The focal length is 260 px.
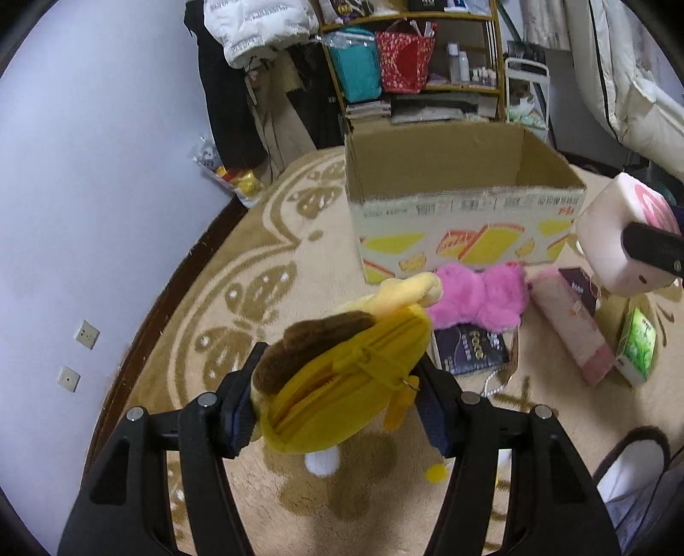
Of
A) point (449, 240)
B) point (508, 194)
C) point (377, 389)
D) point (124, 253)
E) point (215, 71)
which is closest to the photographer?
point (377, 389)

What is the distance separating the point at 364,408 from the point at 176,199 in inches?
46.57

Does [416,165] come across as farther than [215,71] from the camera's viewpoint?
No

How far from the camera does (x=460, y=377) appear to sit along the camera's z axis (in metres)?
0.20

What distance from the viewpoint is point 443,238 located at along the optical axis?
21.9 cm

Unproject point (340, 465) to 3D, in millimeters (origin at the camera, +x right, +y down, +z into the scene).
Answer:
(2, 156, 180)

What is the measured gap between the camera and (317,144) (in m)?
1.07

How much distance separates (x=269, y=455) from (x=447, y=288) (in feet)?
0.71

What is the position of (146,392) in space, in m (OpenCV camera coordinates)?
(-0.266, 0.159, 0.270)

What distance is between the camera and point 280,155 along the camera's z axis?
106.1 centimetres

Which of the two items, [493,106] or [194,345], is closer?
[194,345]

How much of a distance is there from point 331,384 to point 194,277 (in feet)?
4.00

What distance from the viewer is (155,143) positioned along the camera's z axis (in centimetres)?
77.3

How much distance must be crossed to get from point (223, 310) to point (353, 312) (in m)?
0.29

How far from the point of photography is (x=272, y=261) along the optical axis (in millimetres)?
364

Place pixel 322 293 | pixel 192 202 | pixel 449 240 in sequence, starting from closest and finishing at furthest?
pixel 449 240
pixel 322 293
pixel 192 202

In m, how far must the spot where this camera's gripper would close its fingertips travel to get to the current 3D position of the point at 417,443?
0.13

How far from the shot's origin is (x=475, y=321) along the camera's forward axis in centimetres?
20.6

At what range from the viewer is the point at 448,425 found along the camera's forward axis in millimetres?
65

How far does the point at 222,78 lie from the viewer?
0.70m

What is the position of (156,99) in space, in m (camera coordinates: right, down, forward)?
(-0.743, -0.733, 0.695)

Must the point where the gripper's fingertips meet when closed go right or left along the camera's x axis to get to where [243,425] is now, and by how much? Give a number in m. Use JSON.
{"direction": "left", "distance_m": 0.030}

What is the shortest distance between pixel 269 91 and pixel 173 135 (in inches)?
17.42

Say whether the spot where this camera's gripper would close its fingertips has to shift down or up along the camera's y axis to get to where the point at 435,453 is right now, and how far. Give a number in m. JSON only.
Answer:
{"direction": "down", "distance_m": 0.108}

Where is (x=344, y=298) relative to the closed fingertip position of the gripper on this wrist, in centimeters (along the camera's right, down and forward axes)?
(0.8, -1.4, 15.1)

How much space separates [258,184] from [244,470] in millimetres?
1110

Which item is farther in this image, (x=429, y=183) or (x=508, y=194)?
(x=429, y=183)
